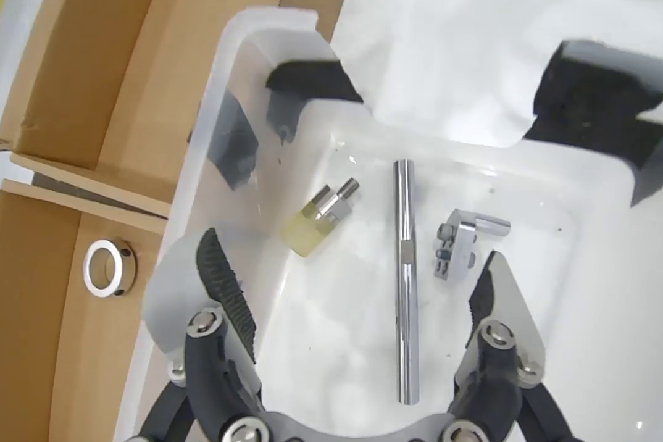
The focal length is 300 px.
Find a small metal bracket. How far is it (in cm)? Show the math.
Pixel: (456, 255)
Opposite edges: (436, 266), (487, 215)
Span in the image = sqrt((487 - 436)^2 + (266 - 215)^2) = 72 px
Physical span: about 4.2 cm
Distance from the camera = focal length * physical span / span in the image = 300 * 4.2 / 72 = 17.5 cm
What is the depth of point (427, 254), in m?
0.19
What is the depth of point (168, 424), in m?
0.08
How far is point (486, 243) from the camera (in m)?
0.18
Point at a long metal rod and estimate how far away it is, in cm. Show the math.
Pixel: (407, 339)
Opposite edges: (404, 159), (408, 404)
Span in the image = sqrt((408 - 404)^2 + (404 - 159)^2) = 245 px
Physical span: about 15.2 cm
Distance from the camera = focal length * physical span / span in the image = 300 * 15.2 / 245 = 18.6 cm
